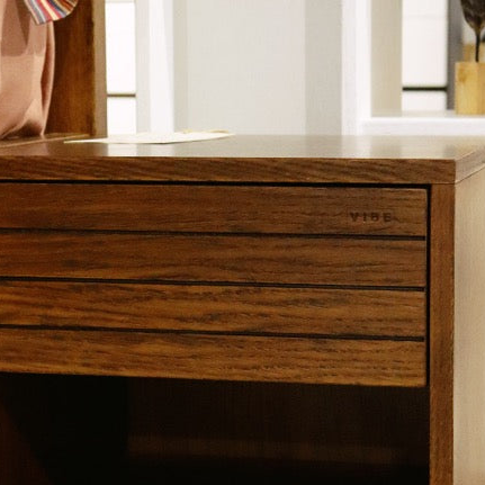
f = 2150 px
(1) Q: distance between the wooden drawer at column 205, row 209 and the slatted drawer front at column 206, row 280?
Solution: 0.07 metres
(2) What length does the white paper card on table have?
Solution: 0.19 metres
